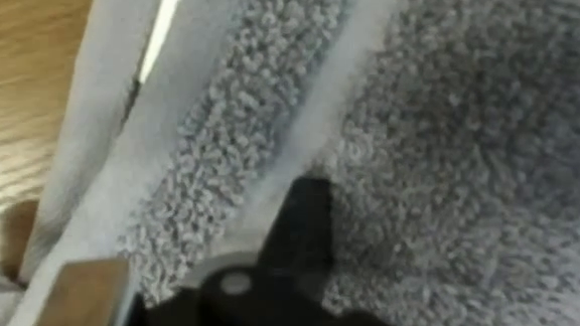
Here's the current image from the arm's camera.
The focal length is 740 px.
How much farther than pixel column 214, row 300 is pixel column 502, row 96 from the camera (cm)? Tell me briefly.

About 3.2 centimeters further away.

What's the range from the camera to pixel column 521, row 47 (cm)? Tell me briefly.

14.1 centimeters or so.

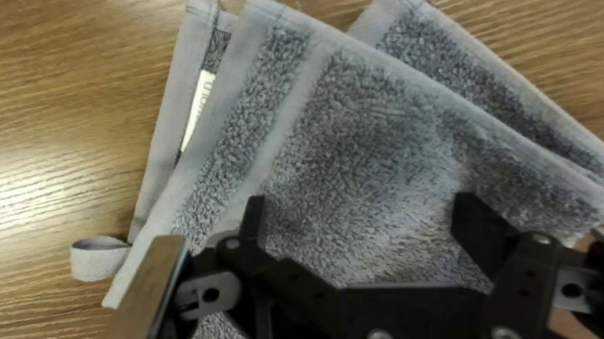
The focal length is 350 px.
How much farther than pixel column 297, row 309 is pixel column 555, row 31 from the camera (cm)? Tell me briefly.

About 6.9 centimeters further away.

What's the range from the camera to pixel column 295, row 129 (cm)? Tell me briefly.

15.8 centimeters or so.

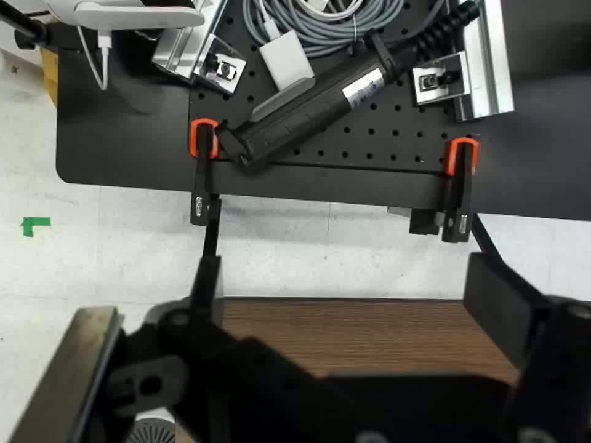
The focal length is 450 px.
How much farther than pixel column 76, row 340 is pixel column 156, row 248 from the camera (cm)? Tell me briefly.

About 109.7 centimeters further away.

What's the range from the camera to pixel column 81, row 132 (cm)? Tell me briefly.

48.9 centimeters or so.

